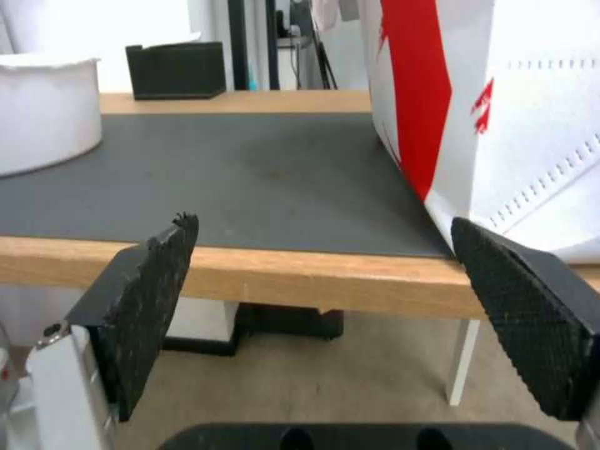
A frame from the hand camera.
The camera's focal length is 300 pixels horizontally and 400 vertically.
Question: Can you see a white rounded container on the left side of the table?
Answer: Yes, you can see one there

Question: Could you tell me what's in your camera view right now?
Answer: My two gripper fingers are in front of a wood-edged table with a dark grey top, holding a white rounded container, a black box and a large white and red bag-like item.

Question: Camera-wise, the bowl near 46,109 or the point near 500,112, which is closer?
Answer: The point near 500,112 sits closer.

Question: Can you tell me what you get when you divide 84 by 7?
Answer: Dividing 84 by 7 gives 12.

Question: Please report the distance between the lens and point 244,27.
Answer: The depth is 93.3 centimeters.

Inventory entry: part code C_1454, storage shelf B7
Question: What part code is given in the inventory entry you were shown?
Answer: C_1454

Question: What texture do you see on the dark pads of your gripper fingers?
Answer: A fine crosshatched texture

Question: need distance the bowl near 46,109 to the point near 500,112
Answer: Looks like 46.3 centimeters.

